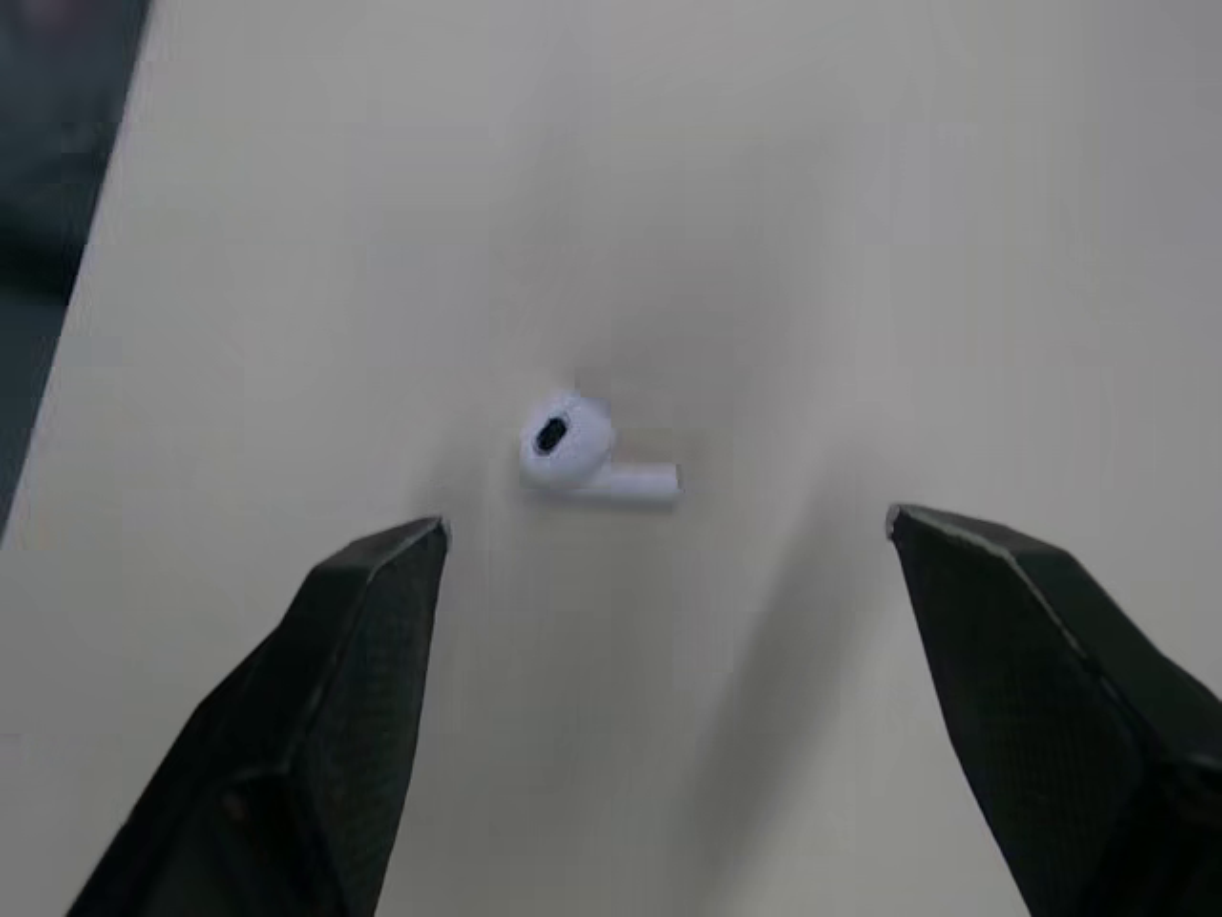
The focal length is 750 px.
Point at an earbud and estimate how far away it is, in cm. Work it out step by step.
Position in the image: (569, 434)
Opposite edges: (595, 497), (606, 414)
Size in pixels = sqrt((606 - 595)**2 + (497 - 414)**2) = 84 px
True size ~ 1.4 cm
Distance = focal length * true size / size in pixels = 750 * 1.4 / 84 = 12.5 cm
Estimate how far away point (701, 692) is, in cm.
13.7
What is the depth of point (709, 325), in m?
0.131
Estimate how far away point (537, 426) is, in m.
0.127
